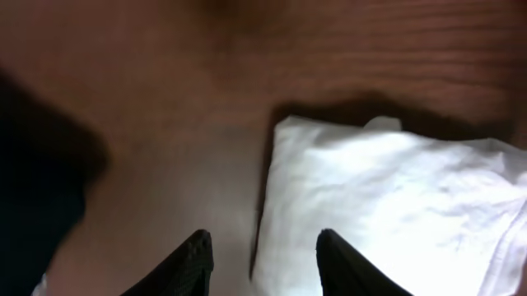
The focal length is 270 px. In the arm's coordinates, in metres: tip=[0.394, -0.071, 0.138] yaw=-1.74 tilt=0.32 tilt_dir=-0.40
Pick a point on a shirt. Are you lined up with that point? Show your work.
Shirt: pixel (395, 205)
Spot straight below the gripper: (252, 161)
Error right in the picture: about 0.104 m
Error up in the picture: about -0.022 m
Picture right, in the arm's axes = (cos(yaw), sin(yaw)) = (cos(-1.74), sin(-1.74)) = (-0.168, -0.986)
Picture up, in the arm's axes = (-sin(yaw), cos(yaw)) = (0.986, -0.168)
Move = error right * picture right + error up * picture up = 0.104 * (-0.168, -0.986) + (-0.022) * (0.986, -0.168) = (-0.039, -0.099) m
Target = tip + move = (0.394, -0.071) + (-0.039, -0.099) = (0.355, -0.170) m
Distance to move = sqrt((-0.039)^2 + (-0.099)^2) = 0.106 m
Lined up (within 0.02 m)? 0.106 >= 0.02, so no
